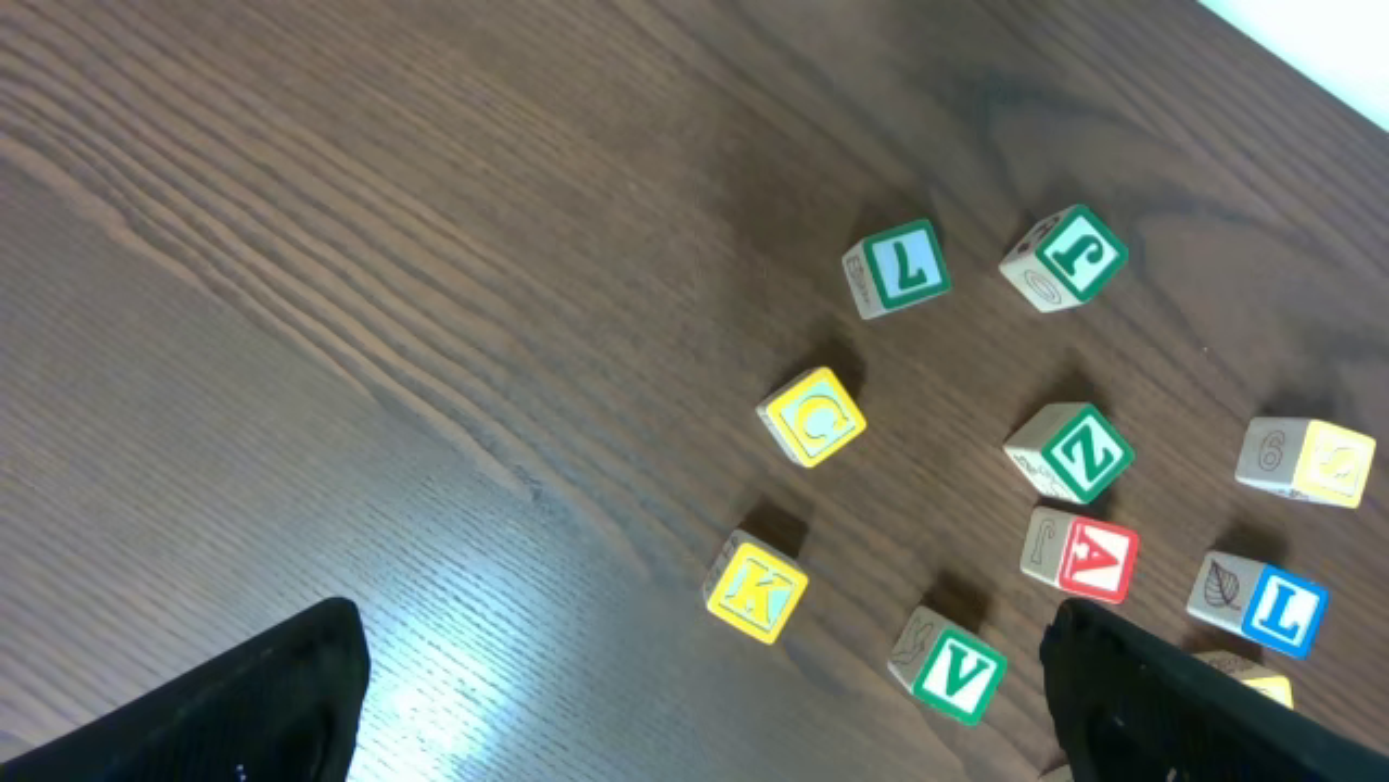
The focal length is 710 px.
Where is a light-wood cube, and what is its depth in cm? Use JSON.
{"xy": [895, 261], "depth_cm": 27.9}
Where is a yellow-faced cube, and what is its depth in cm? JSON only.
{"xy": [812, 415], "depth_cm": 27.5}
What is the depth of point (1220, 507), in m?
0.316
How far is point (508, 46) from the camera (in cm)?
30.3
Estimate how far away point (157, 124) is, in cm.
29.2
